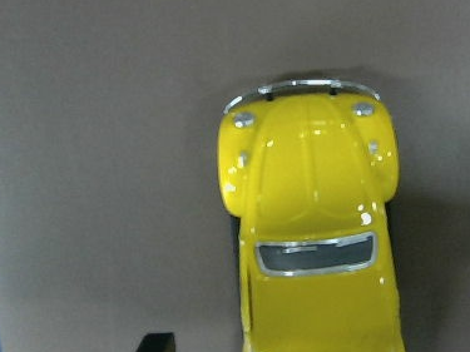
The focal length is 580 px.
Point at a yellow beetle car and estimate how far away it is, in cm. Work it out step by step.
Pixel: (307, 152)
Edge pixels: (240, 263), (392, 256)
Size in pixels = √((392 - 240)² + (263 - 256)²) = 152 px
Real size ≈ 3.7 cm
Depth = focal length × real size / size in pixels = 580 × 3.7 / 152 = 14.1 cm
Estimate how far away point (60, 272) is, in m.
0.173
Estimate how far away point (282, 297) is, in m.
0.139
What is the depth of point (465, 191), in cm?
17.5
